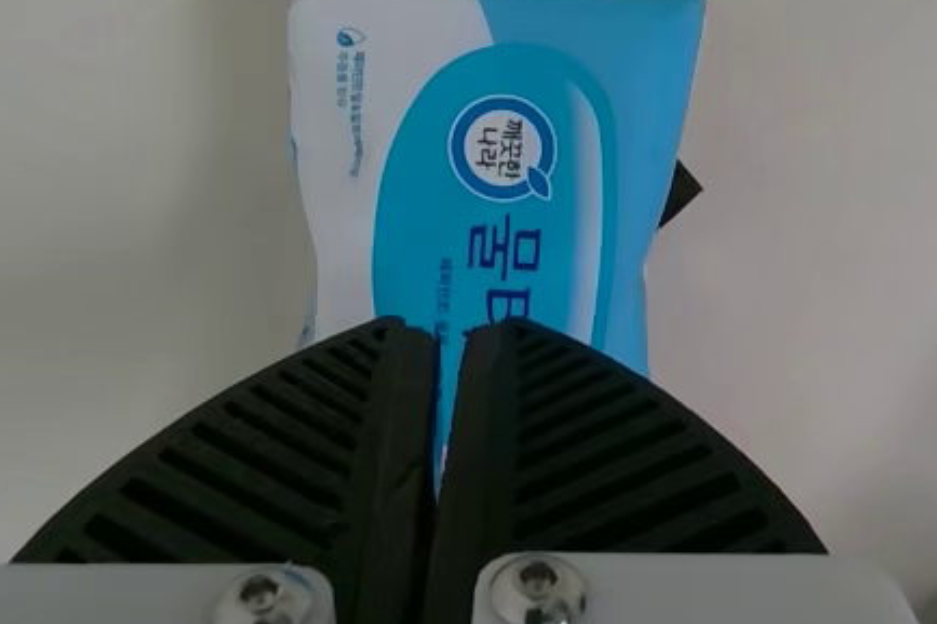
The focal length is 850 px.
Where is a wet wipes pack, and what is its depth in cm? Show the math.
Position in the image: (493, 74)
Edge pixels: (299, 177), (661, 205)
Size in the image = √((661 − 299)² + (205 − 177)²) = 363 px
Real size ≈ 6.8 cm
Depth = focal length × real size ÷ size in the image = 850 × 6.8 ÷ 363 = 15.9 cm
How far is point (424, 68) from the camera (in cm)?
15.4
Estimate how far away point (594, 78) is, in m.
0.155
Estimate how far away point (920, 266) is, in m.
0.218
